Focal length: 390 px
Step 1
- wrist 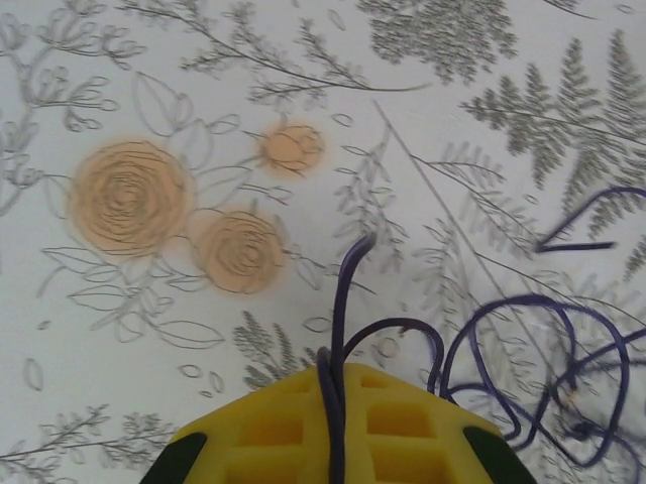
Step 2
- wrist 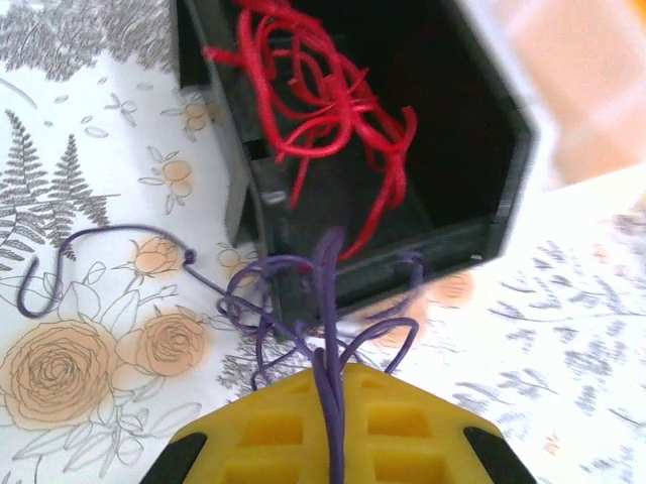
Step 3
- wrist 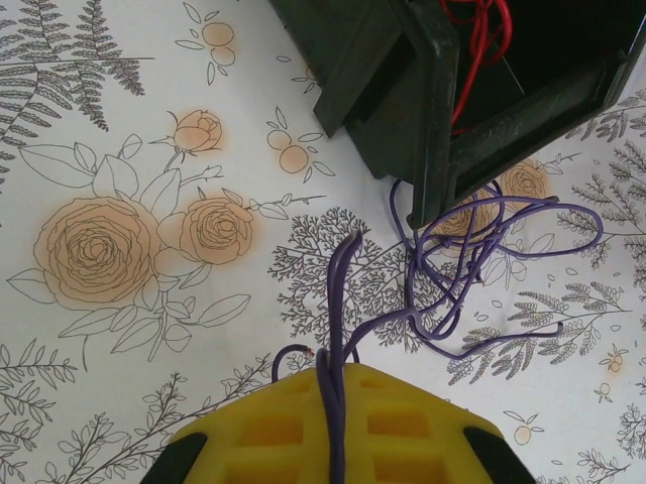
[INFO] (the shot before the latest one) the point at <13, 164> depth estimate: 17.2 centimeters
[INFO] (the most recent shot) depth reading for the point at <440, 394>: 16.4 centimeters
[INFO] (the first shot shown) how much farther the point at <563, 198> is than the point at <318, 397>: 6.3 centimeters
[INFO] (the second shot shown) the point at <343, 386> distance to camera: 7.8 centimeters
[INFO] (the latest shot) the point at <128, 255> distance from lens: 14.1 centimeters
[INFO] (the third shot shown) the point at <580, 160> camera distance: 20.6 centimeters
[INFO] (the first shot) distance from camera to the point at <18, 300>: 12.2 centimeters
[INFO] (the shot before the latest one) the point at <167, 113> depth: 20.1 centimeters
